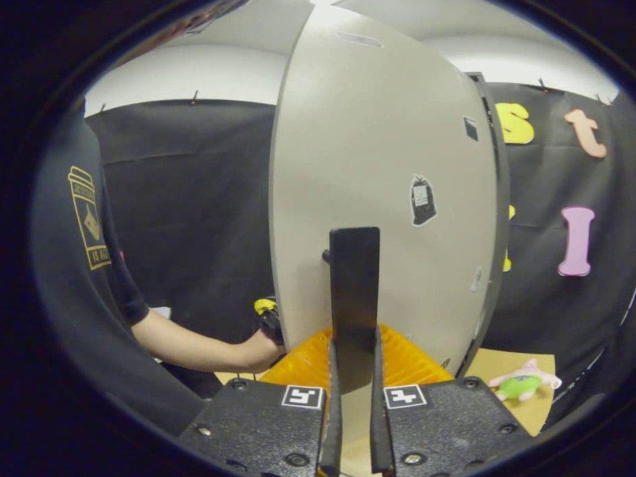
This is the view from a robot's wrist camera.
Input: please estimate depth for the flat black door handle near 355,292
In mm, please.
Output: 115 mm
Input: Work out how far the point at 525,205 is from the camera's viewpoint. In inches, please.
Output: 20.9 in
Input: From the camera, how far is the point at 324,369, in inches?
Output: 3.5 in
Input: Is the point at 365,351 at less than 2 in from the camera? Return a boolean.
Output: False
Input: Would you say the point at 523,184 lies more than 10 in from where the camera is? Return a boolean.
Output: True
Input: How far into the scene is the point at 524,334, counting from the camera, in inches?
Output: 20.0 in
